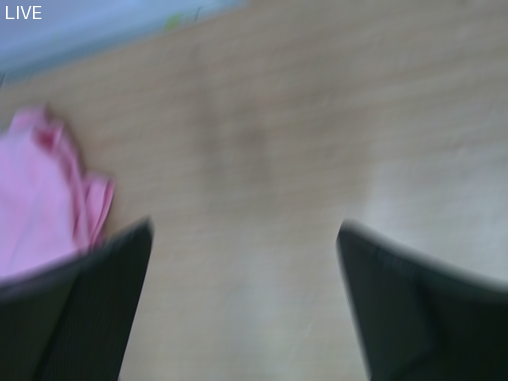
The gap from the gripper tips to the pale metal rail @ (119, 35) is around 0.297 m.
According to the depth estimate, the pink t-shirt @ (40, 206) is 0.339 m from the camera.
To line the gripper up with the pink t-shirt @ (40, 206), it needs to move 0.231 m left.
